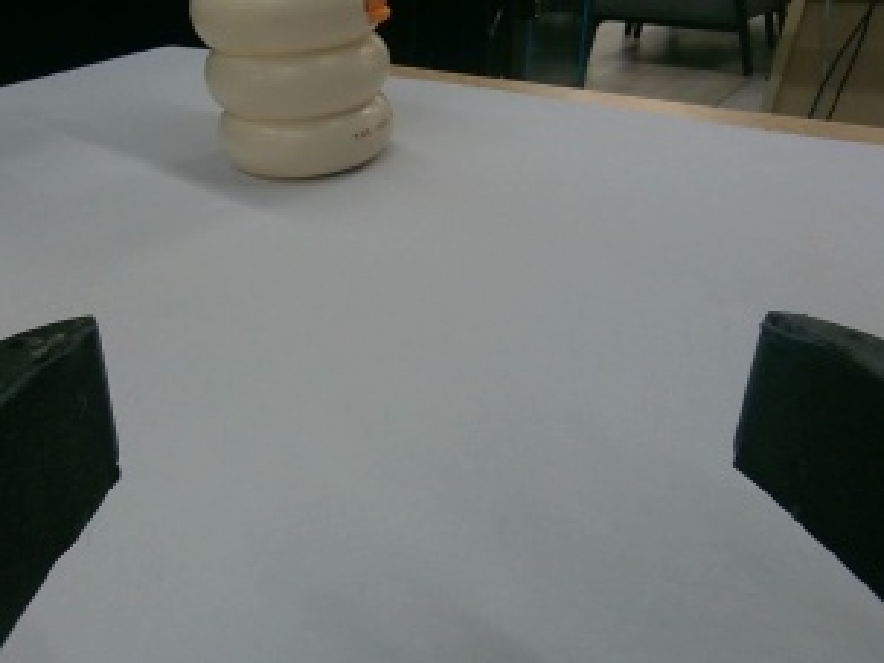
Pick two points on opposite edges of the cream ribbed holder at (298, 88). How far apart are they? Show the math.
Physical span ≈ 9.2 cm
Edges: (210, 90), (382, 90)
Apparent span = 382 - 210 = 172 px
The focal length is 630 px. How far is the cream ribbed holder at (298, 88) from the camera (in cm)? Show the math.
Depth = focal length · physical span / apparent span = 630 · 9.2 / 172 = 33.7 cm
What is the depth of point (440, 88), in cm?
49.0
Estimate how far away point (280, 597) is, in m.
0.149
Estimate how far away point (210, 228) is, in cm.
31.5
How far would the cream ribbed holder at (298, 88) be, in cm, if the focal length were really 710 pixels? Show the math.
Depth = focal length · physical span / apparent span = 710 · 9.2 / 172 = 38.0 cm
